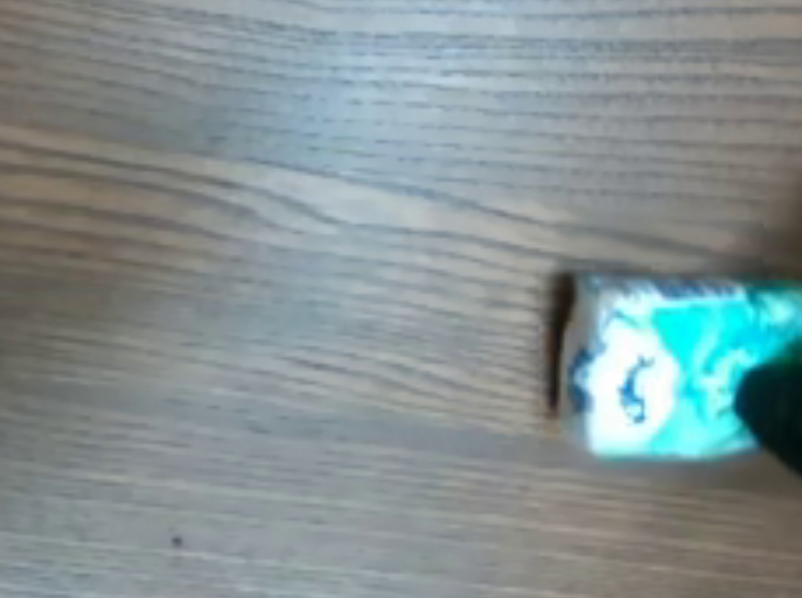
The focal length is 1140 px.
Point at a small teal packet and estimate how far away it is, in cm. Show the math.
Pixel: (670, 337)
Endpoints: (688, 460), (695, 281)
Size in the image = sqrt((695 - 688)^2 + (460 - 281)^2) = 179 px
Real size: about 5.6 cm
Distance from the camera = focal length * real size / size in the image = 1140 * 5.6 / 179 = 35.7 cm
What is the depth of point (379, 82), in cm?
33.0
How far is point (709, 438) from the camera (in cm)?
35.0
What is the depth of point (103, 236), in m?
0.326
